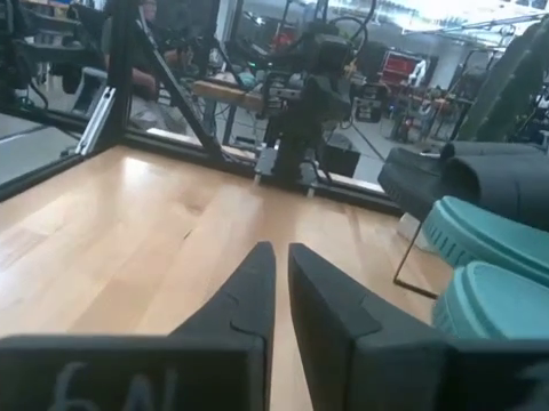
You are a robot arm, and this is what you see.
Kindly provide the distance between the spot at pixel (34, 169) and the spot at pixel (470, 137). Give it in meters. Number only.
0.674
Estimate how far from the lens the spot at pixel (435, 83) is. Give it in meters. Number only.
3.721
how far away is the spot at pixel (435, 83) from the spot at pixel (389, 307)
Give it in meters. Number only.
4.124
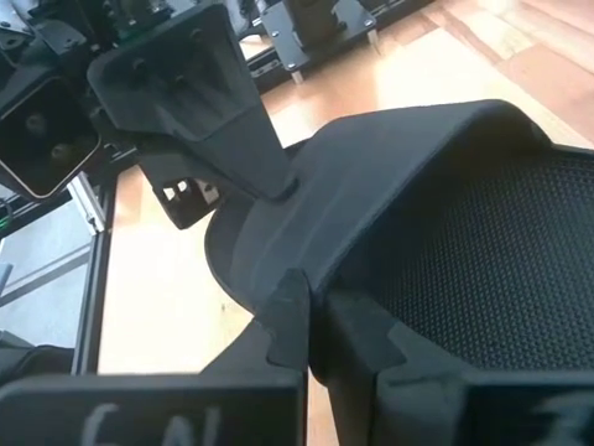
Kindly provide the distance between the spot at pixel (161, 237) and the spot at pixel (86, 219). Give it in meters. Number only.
0.137
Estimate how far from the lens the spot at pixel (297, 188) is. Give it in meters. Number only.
0.147
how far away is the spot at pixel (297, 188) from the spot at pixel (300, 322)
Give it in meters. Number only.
0.081
